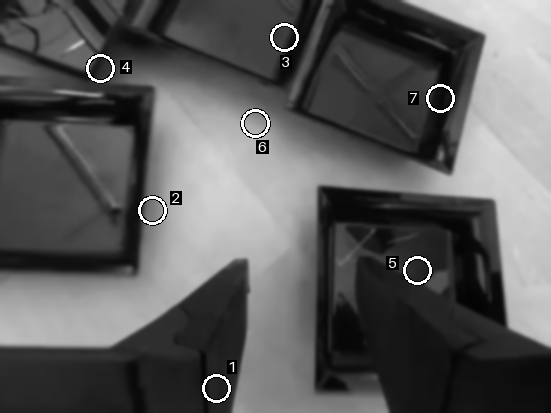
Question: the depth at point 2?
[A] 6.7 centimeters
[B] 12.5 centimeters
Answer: [B] 12.5 centimeters

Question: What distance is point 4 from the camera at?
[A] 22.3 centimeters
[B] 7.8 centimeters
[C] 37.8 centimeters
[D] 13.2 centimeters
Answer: [D] 13.2 centimeters

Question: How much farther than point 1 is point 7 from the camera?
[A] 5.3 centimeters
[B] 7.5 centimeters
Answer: [B] 7.5 centimeters

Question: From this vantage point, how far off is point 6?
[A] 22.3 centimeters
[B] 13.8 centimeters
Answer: [B] 13.8 centimeters

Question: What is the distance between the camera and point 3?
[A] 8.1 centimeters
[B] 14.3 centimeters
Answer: [B] 14.3 centimeters

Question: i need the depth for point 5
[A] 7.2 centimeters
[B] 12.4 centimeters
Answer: [B] 12.4 centimeters

